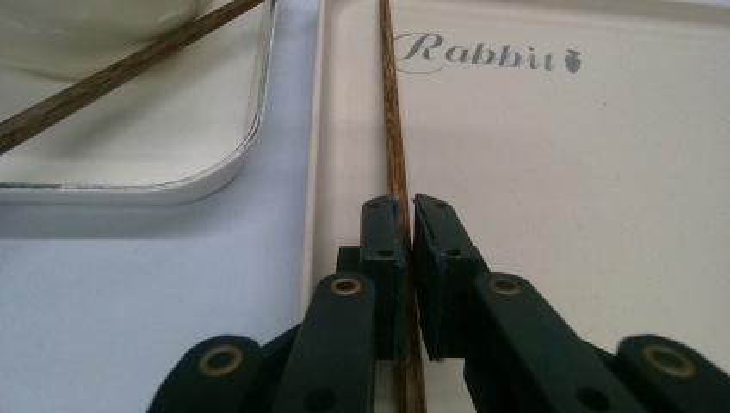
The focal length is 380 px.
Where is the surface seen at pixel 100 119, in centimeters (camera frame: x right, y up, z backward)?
(-9.3, 3.1, -13.0)

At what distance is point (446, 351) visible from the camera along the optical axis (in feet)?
0.261

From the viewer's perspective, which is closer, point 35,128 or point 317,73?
point 35,128

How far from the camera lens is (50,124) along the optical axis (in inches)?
4.12

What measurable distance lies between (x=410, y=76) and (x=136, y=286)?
5.11 inches

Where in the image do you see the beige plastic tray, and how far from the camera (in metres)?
(603, 171), 0.147 metres

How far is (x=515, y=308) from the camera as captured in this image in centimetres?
6.6

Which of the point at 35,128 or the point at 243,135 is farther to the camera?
the point at 243,135

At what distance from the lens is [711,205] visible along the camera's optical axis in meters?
0.144

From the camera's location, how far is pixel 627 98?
174 mm

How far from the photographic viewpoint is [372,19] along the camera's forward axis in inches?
7.20

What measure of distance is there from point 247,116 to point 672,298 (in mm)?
158

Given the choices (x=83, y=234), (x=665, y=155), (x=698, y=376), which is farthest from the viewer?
(x=665, y=155)

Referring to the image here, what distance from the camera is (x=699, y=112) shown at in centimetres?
17.5

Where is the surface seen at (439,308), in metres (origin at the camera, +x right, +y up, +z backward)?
(0.016, -0.022, -0.079)

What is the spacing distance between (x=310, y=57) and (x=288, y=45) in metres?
0.013

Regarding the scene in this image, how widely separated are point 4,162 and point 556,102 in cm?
20.8

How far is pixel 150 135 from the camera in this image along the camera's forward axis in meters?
0.129

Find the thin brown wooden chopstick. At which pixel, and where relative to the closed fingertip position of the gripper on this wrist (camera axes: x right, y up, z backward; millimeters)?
(393, 128), offset (6, 25, -35)
